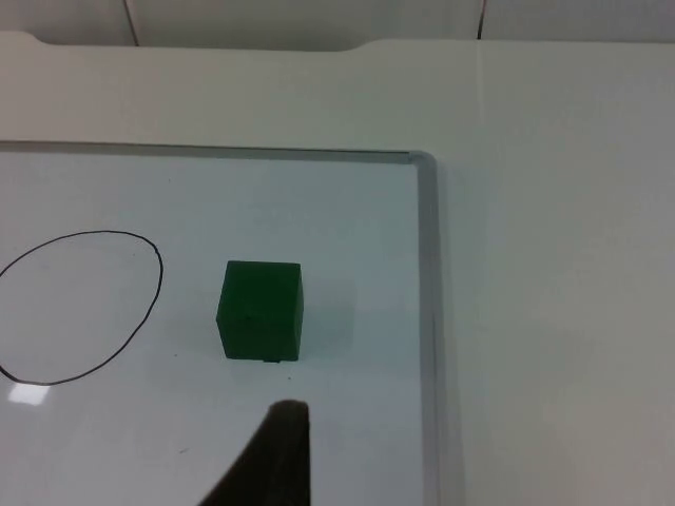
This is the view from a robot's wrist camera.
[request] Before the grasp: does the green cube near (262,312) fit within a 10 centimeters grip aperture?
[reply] yes
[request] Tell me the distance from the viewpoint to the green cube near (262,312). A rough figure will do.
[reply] It's roughly 16 inches from the lens.
